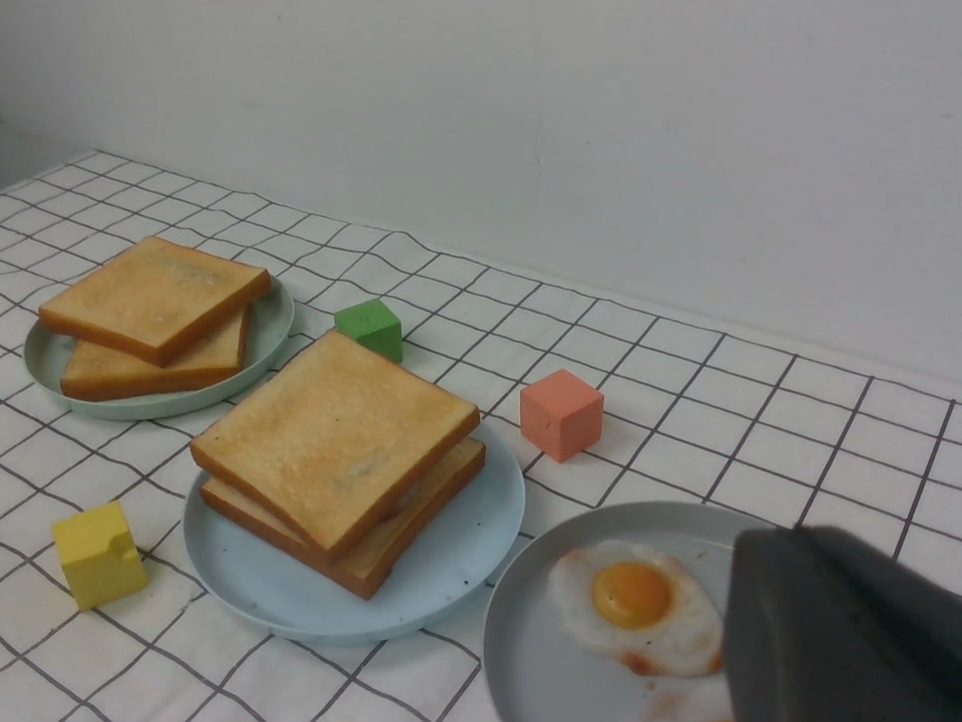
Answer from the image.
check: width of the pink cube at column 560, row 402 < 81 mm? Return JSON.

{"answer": true}

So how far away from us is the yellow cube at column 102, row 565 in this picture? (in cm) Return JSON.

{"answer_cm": 46}

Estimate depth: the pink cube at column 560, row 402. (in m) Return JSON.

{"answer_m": 0.53}

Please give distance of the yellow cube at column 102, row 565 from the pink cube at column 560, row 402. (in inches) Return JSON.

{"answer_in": 10}

